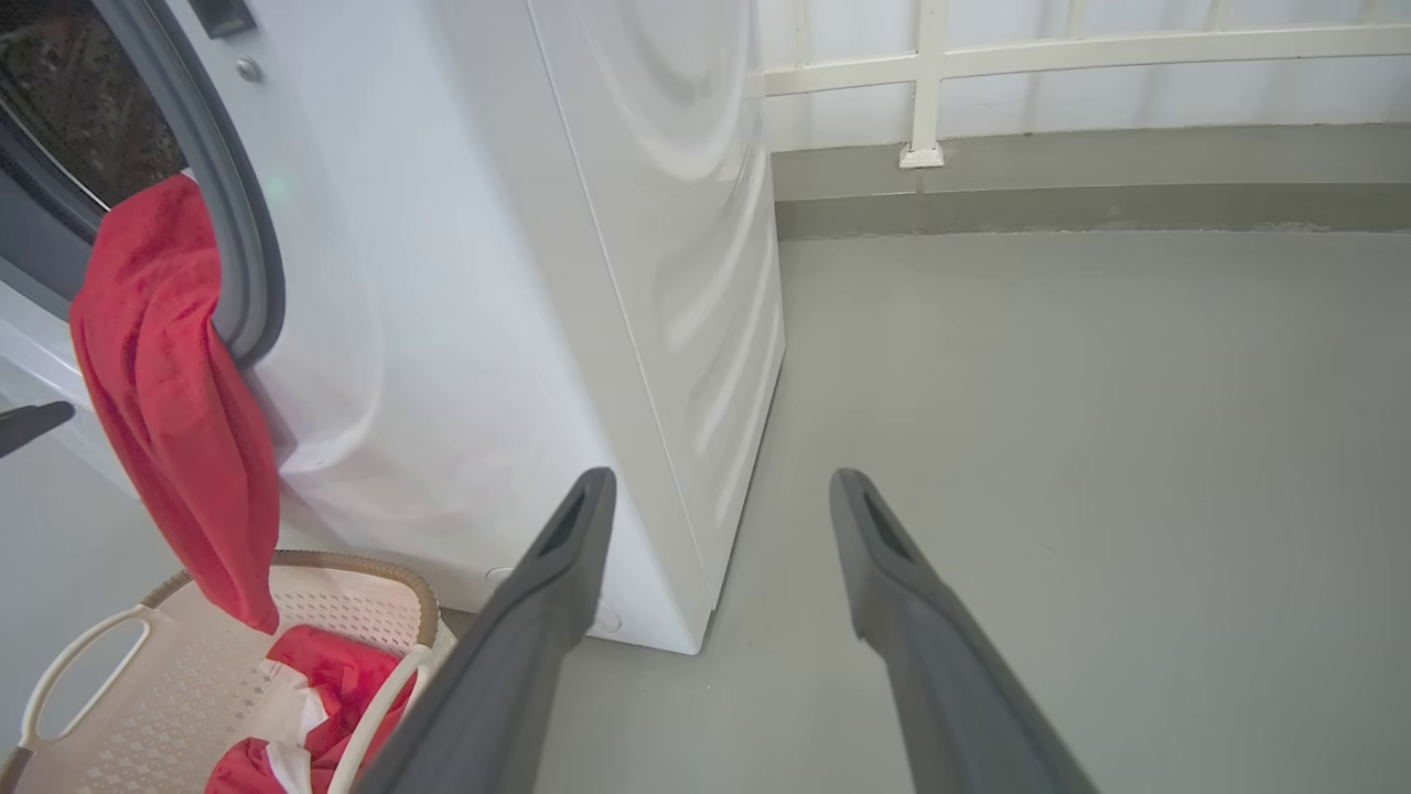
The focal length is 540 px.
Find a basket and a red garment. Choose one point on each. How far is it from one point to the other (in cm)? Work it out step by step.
Basket: pixel (189, 698), depth ≈ 40.2 cm
Red garment: pixel (173, 404), depth ≈ 29.4 cm
Difference in the image plane ≈ 25.7 cm
Depth difference = 40.2 - 29.4 = 10.8 cm
Total distance = √(difference in the image plane² + depth difference²) = √(25.7² + 10.8²) = 27.9 cm
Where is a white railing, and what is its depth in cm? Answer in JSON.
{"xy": [933, 64], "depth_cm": 74.8}
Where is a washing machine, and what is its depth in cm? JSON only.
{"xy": [477, 167], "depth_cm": 16.6}
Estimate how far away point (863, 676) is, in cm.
38.4
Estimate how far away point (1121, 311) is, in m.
0.634
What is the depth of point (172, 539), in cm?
32.5
